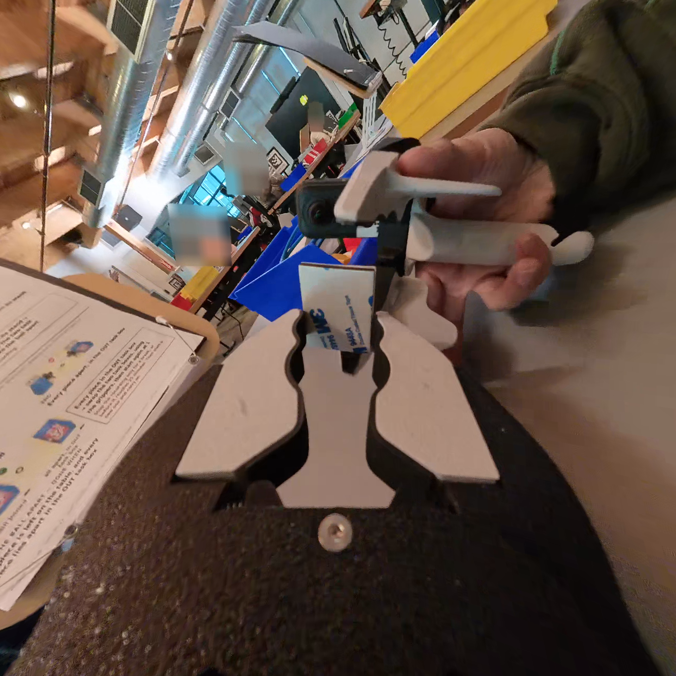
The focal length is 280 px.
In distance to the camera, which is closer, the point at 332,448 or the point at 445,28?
the point at 332,448

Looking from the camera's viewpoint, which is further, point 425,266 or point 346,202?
point 425,266

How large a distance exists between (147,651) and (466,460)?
62mm

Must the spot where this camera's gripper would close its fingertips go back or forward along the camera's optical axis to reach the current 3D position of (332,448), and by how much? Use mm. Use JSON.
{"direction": "forward", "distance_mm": 102}

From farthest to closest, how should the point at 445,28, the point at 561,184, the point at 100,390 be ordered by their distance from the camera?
the point at 445,28
the point at 100,390
the point at 561,184

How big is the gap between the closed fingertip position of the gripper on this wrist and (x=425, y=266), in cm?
8.5

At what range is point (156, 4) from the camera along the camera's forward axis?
2.619 metres

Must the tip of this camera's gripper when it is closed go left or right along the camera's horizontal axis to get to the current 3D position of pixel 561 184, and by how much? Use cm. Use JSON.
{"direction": "right", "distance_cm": 13.5}

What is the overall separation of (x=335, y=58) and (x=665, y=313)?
125.5cm

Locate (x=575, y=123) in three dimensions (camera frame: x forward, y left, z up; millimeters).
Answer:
(162, -136, 123)

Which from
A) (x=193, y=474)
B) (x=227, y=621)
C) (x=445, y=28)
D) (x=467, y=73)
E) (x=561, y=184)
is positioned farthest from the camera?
(x=445, y=28)

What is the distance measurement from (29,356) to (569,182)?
53.0 centimetres

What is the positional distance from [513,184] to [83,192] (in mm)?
6528

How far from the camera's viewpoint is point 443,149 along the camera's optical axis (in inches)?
5.41

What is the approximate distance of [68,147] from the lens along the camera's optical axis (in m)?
4.427

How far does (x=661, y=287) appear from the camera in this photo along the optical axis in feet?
0.485

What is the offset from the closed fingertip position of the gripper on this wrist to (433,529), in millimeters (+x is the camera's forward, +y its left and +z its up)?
(-94, -17, -44)

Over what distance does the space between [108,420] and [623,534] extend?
1.355ft

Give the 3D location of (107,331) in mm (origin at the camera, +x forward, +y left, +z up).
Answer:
(367, 299, 8)

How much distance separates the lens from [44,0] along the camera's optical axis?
282.0cm

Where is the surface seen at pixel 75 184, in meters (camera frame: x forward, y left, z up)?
(4.854, 4.492, 2.630)

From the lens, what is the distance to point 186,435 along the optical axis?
7.0cm

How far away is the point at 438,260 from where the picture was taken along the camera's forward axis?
17.3cm

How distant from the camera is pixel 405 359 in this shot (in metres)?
0.095

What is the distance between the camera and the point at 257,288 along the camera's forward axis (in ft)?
1.476

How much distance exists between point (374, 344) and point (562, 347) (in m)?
0.122
